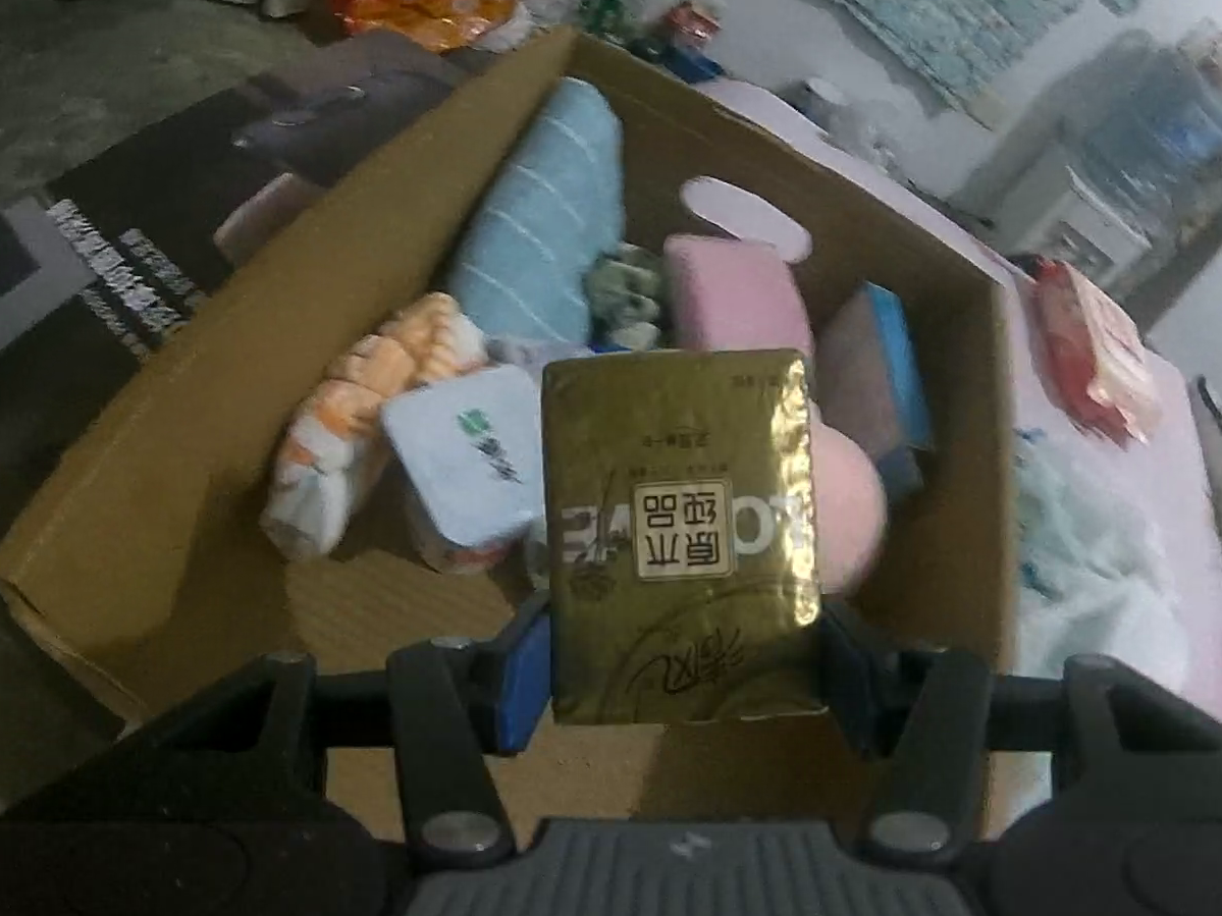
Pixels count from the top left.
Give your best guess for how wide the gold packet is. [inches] 1.8
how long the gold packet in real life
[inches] 2.5
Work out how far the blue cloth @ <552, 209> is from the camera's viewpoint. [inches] 14.1
